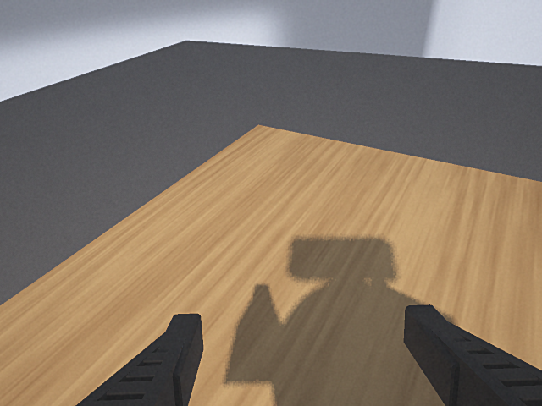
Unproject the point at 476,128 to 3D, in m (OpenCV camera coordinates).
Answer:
(1.429, -0.522, 2.442)

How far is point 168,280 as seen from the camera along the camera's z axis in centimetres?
24.9

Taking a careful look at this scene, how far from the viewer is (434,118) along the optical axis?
8.547 ft

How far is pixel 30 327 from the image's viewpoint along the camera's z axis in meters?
0.223

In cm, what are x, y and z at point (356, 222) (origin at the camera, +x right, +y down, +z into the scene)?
(7.1, 1.6, 28.8)

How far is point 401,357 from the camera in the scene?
0.636 ft

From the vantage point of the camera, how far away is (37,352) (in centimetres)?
20.8

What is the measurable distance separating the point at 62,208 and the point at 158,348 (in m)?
2.202

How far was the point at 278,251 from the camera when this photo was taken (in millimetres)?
266

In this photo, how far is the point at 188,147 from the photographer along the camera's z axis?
8.134 feet

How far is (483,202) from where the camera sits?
299 millimetres

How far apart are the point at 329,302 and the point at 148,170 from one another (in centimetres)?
221.0

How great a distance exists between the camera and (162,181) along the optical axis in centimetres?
213.1

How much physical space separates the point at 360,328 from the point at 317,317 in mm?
26

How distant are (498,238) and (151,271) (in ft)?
0.857

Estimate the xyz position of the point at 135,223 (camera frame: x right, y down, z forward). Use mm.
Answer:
(-120, 18, 304)

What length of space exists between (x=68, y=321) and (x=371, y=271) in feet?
0.677
